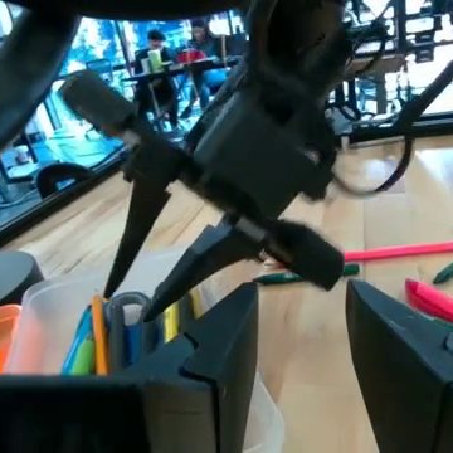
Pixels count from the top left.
> What is the projected distance from the fingertips to the yellow pencil at pixel (97, 308) along the approach direction (metres)? Format: JSON
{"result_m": 0.170}
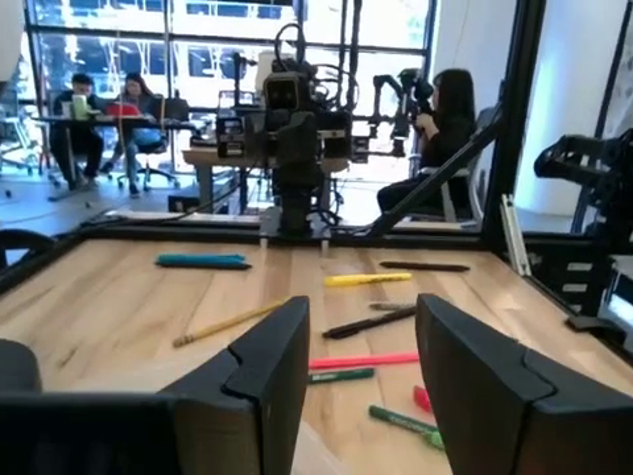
> What is the projected distance from the fingertips to the yellow pencil at pixel (183, 338) along the approach direction (metres)? Format: JSON
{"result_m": 0.293}
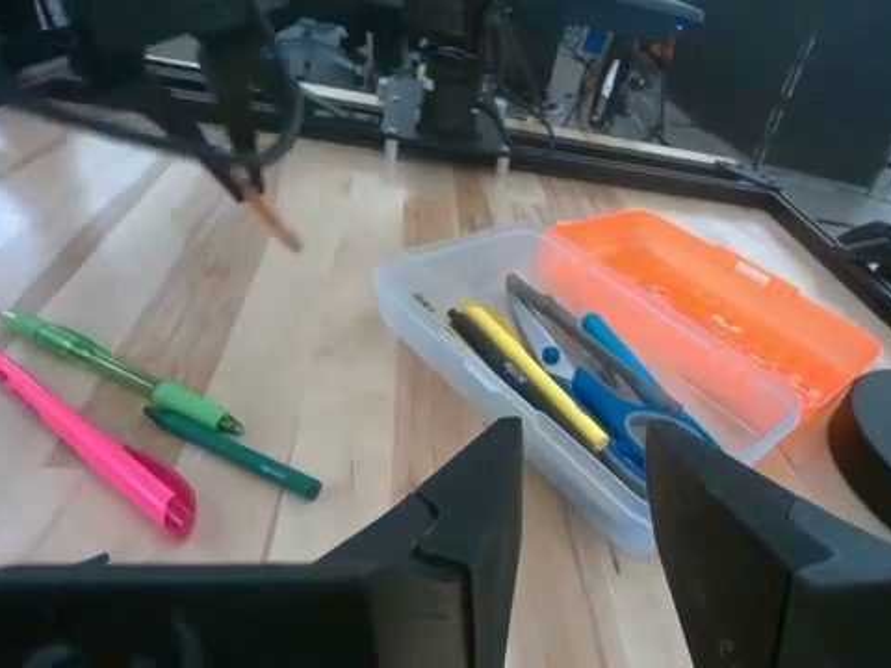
> What is the projected distance from the fingertips to the yellow pen at pixel (503, 342) along the approach direction (metres)? Format: JSON
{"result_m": 0.218}
